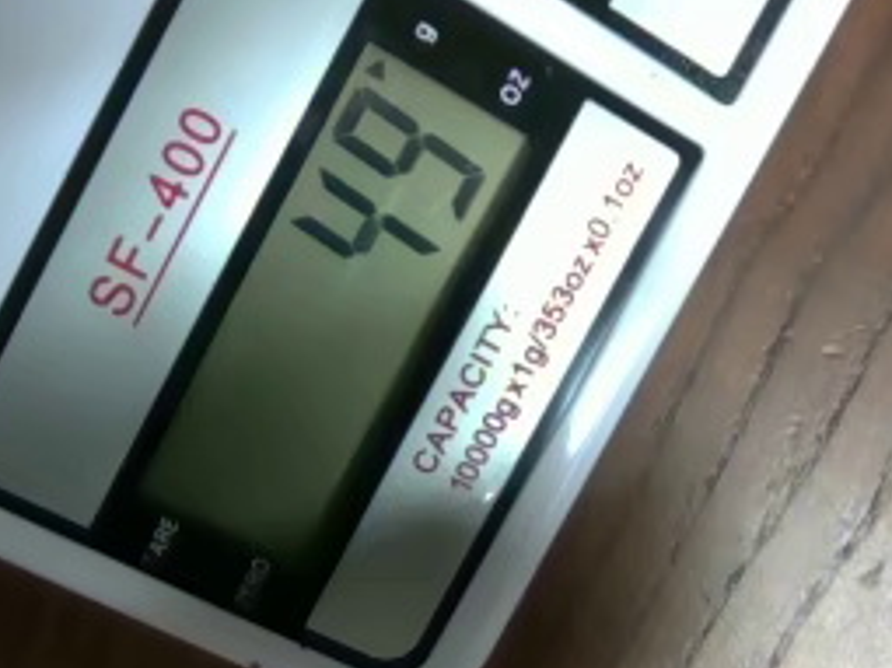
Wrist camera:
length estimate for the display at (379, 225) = 5.3 cm
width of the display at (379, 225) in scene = 2.0 cm
